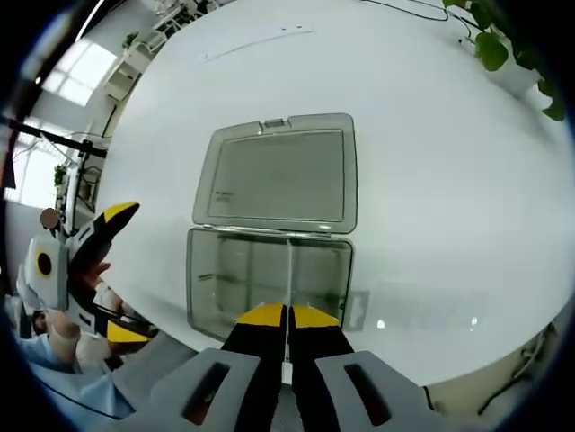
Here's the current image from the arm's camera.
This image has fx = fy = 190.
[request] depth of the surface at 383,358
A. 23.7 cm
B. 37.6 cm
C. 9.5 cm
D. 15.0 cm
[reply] D. 15.0 cm
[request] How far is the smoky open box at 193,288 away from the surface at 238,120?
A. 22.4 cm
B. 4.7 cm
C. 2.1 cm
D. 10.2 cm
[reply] A. 22.4 cm
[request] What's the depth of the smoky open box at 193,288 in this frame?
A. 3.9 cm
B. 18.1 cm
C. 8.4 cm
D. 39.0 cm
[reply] B. 18.1 cm
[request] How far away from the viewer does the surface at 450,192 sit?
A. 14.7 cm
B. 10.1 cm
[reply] A. 14.7 cm
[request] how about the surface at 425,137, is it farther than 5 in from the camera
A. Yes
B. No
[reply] A. Yes
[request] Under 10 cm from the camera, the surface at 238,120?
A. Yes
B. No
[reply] B. No
